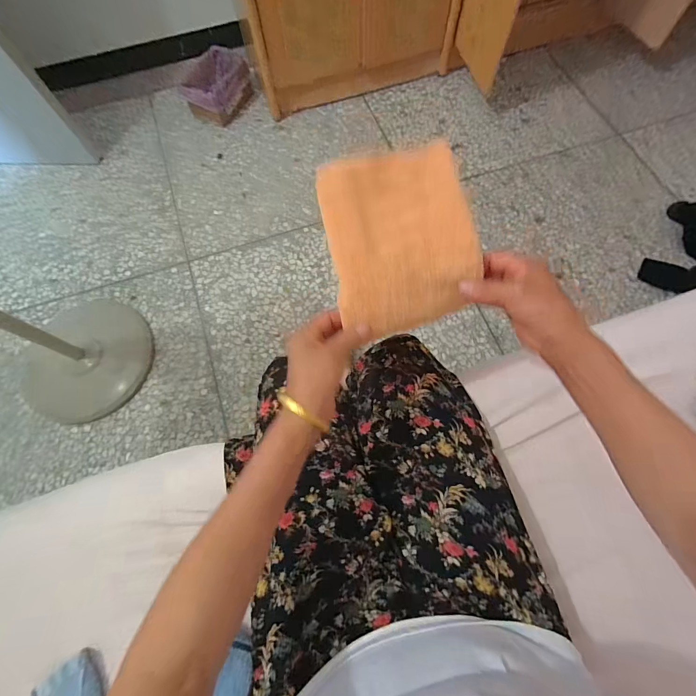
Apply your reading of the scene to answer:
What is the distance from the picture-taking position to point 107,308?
118.6 centimetres

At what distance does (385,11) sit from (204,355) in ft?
4.544

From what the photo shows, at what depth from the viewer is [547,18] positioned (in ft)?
5.100

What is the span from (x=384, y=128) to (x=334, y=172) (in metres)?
1.370

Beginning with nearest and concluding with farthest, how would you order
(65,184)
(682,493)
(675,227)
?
(682,493) < (675,227) < (65,184)

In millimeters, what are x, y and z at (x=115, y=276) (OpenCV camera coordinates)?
(-808, -248, 1231)

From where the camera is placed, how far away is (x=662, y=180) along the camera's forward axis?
134.0 centimetres

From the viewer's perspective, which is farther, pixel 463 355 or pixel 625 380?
pixel 463 355

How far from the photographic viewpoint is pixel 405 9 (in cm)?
129.9

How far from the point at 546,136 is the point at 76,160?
187.7 cm

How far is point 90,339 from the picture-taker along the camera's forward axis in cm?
113.7

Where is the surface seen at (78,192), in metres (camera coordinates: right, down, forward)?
(-1.020, -0.589, 1.344)

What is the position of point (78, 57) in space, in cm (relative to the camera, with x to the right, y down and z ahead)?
(-97.3, -104.9, 128.1)

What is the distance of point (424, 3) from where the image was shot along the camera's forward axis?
1.303 metres

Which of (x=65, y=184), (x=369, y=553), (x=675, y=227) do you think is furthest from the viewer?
(x=65, y=184)

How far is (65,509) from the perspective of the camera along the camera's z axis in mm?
556

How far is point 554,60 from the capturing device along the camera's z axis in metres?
1.605

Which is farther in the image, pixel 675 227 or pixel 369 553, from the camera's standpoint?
pixel 675 227

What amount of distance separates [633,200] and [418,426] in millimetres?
1409

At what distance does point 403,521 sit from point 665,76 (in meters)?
2.264

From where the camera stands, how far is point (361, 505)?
449 mm

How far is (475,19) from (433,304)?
1516 millimetres
